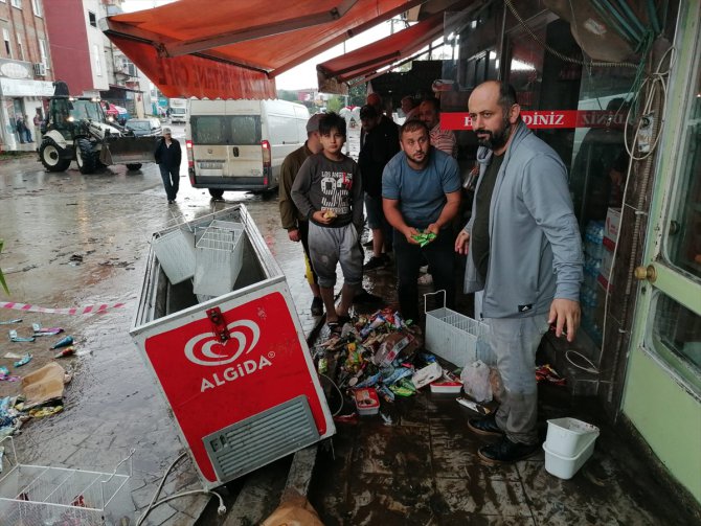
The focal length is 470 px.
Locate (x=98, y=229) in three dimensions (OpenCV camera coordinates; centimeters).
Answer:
(-521, -69, 973)

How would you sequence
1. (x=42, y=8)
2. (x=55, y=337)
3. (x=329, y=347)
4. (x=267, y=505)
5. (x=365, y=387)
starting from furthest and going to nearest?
1. (x=42, y=8)
2. (x=55, y=337)
3. (x=329, y=347)
4. (x=365, y=387)
5. (x=267, y=505)

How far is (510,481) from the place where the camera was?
2.61m

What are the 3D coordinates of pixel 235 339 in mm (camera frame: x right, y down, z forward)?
(-590, 393, 2418)

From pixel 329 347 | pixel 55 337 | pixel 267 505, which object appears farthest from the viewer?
pixel 55 337

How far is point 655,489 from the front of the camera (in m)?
2.48

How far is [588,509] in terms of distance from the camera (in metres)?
2.41

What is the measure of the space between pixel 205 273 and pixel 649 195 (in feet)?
9.78

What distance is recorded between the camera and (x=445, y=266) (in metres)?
4.10

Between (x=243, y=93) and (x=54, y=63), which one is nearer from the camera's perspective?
(x=243, y=93)

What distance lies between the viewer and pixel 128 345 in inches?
185

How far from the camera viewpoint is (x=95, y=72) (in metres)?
38.4

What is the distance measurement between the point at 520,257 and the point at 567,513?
132cm

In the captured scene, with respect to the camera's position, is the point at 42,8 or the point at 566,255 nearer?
the point at 566,255

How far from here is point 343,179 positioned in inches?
166

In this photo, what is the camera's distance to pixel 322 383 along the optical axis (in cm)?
353

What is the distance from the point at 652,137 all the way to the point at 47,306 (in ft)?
20.7

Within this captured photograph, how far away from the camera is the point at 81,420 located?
354cm

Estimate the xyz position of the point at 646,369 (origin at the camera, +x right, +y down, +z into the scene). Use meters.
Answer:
(1.66, 0.60, 2.63)

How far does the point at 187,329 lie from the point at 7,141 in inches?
1244

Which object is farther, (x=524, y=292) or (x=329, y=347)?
(x=329, y=347)

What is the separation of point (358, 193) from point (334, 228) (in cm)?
40

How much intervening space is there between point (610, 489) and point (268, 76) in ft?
18.9
